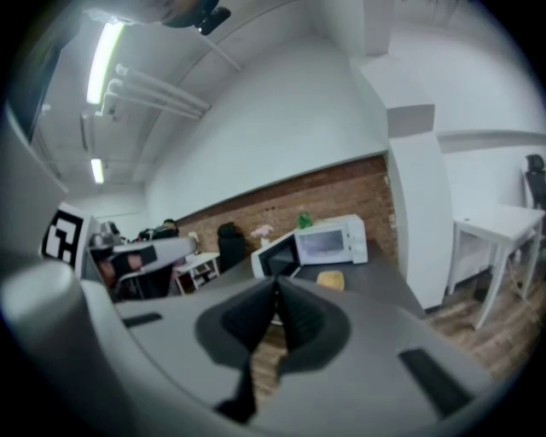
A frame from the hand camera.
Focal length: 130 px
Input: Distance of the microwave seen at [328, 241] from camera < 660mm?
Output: nope
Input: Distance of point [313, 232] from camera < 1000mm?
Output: yep
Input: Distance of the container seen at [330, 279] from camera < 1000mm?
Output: yep
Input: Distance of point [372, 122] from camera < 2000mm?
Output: yep
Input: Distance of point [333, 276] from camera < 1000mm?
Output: yep
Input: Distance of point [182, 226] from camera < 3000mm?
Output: yep
